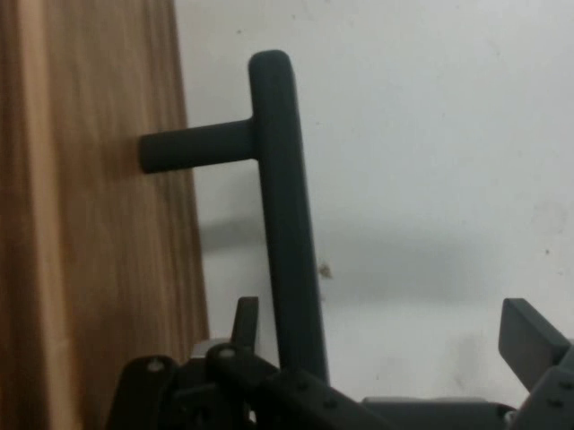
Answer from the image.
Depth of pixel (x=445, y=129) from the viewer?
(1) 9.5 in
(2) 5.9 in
(1)
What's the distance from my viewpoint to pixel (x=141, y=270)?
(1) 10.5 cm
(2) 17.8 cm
(2)
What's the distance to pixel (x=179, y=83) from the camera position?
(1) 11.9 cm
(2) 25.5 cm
(2)
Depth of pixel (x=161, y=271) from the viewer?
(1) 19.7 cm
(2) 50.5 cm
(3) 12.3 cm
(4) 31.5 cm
(1)
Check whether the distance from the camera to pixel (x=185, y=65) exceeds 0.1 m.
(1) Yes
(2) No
(1)
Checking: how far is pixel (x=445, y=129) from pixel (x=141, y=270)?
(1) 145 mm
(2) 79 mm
(1)
